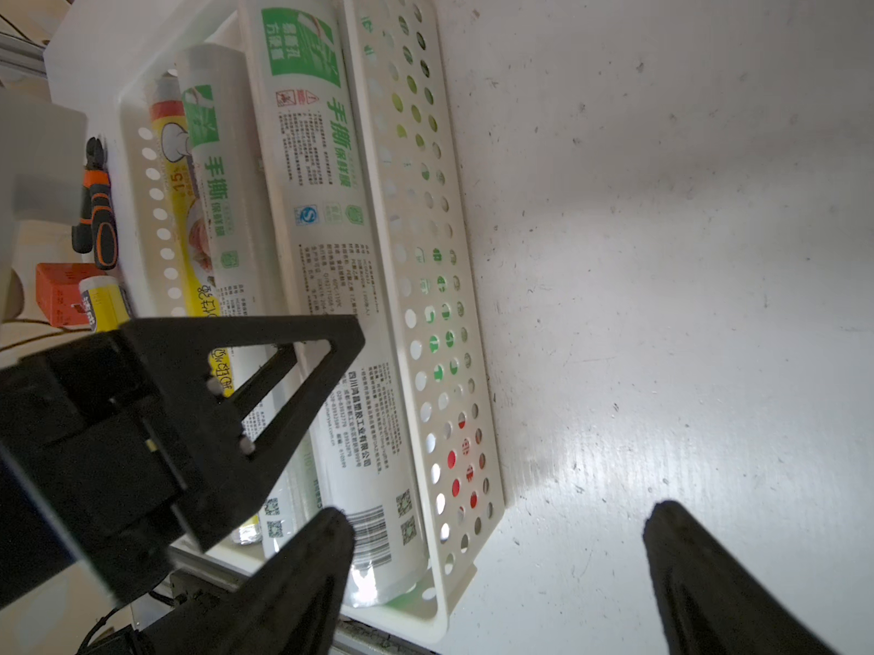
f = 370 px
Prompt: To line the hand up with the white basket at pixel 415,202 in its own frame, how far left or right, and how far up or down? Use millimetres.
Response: Go 38 millimetres to the left and 55 millimetres up.

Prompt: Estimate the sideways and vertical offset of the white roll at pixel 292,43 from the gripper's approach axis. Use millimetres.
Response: To line the gripper up with the white roll at pixel 292,43 in its own frame, it should move 93 millimetres to the left and 121 millimetres up.

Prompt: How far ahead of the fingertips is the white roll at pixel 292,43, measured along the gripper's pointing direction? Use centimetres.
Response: Roughly 14.6 centimetres ahead of the tips.

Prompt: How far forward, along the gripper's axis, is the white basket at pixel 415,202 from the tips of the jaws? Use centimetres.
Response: 13.3 centimetres along the approach axis.

